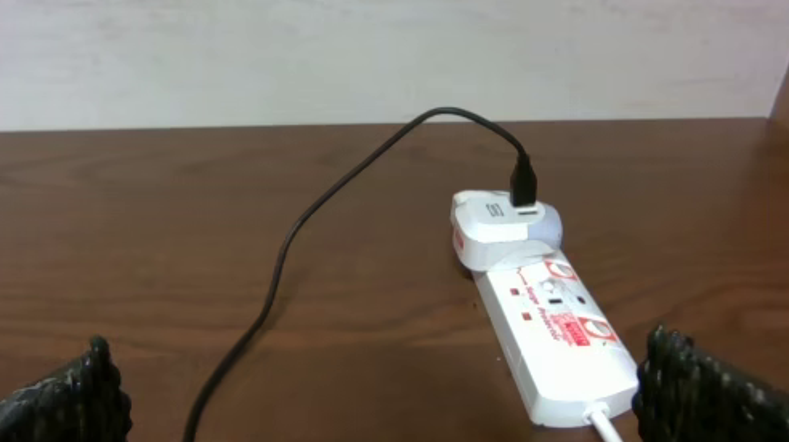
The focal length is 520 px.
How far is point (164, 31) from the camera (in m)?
0.55
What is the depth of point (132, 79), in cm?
57.2
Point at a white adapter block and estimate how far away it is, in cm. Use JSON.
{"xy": [570, 359], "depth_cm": 27.5}
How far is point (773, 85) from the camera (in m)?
0.62
